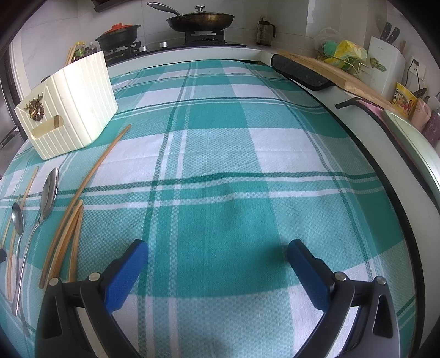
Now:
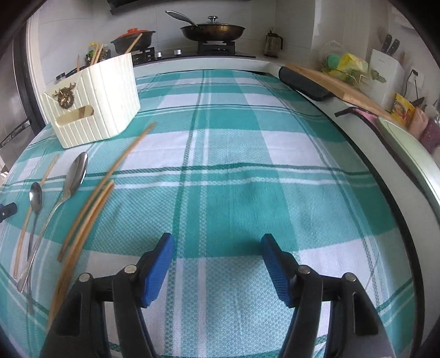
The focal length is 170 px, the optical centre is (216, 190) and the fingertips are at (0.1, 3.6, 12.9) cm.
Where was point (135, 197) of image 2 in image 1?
[103, 221]
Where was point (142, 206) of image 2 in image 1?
[109, 233]
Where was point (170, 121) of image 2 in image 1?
[146, 122]
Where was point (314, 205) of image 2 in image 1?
[312, 225]
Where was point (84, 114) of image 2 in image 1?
[57, 123]
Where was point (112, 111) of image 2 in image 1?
[82, 118]
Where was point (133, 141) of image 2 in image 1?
[105, 149]
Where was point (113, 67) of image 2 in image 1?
[79, 71]
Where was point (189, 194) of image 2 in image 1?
[158, 218]
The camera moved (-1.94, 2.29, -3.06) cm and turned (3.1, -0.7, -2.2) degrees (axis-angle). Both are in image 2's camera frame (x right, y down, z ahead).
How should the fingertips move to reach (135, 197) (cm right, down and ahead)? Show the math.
Match in image 1: (103, 221)
Lens distortion: too large to triangulate
Depth: about 15.1 cm
Right of the camera: about -7.8 cm
Down from the camera: about 0.6 cm
From the fingertips = (right, down, depth) - fingertips = (-7.8, 0.6, 15.1) - (0.1, 3.6, 12.9) = (-7.9, -3.0, 2.2) cm
Between the fingers? no
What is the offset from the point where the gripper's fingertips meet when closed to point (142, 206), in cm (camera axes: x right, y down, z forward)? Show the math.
Match in image 1: (109, 233)
Lens distortion: too large to triangulate
Depth: about 14.6 cm
Right of the camera: about -6.9 cm
Down from the camera: about 1.5 cm
From the fingertips = (right, down, depth) - fingertips = (-6.9, 1.5, 14.6) - (0.1, 3.6, 12.9) = (-7.0, -2.1, 1.7) cm
Between the fingers? no
